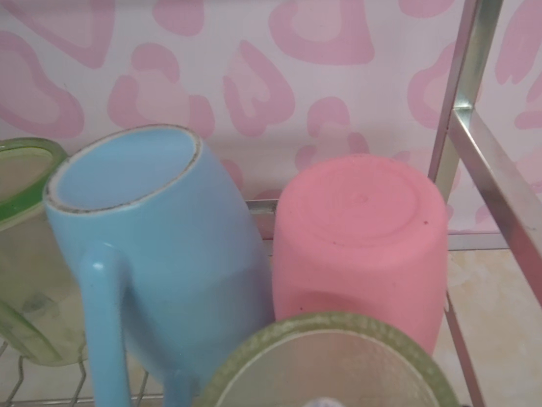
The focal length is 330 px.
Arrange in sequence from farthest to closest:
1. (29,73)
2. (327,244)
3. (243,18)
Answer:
1. (29,73)
2. (243,18)
3. (327,244)

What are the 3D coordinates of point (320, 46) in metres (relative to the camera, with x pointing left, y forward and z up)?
(-0.036, 0.234, 0.100)

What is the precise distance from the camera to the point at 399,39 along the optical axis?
0.730ft

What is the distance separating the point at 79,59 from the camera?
10.44 inches

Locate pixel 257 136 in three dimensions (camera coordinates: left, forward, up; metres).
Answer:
(0.008, 0.281, 0.050)

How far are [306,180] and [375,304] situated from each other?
0.162ft

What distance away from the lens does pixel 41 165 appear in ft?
0.59

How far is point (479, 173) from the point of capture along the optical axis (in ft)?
0.42

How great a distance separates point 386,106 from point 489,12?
119mm

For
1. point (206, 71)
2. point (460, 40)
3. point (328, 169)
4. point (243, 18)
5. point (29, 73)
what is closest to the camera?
point (328, 169)

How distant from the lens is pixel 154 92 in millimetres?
271

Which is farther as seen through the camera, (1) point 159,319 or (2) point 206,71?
(2) point 206,71

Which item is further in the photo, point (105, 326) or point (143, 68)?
point (143, 68)

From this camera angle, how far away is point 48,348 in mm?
194

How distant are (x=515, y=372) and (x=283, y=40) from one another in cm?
26.8

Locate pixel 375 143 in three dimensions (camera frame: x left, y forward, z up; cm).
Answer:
(-8.9, 26.9, 4.6)

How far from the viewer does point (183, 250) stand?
0.13m

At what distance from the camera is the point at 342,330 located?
7.5 centimetres

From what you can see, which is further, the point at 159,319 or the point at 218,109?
the point at 218,109

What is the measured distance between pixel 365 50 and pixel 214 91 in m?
0.11

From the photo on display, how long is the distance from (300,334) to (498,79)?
0.25m

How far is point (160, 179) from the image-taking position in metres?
0.13

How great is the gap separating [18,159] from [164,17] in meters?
0.12
